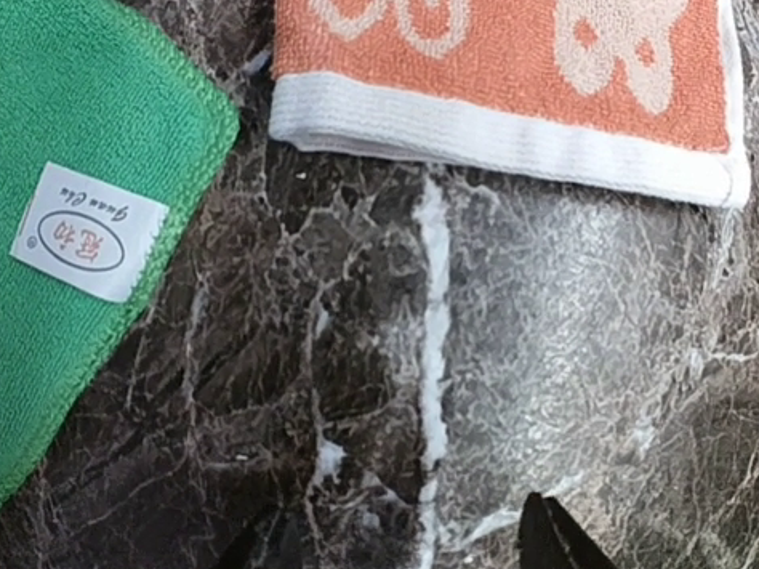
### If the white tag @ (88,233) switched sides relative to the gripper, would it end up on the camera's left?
No.

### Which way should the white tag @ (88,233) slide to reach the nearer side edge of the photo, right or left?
Left.

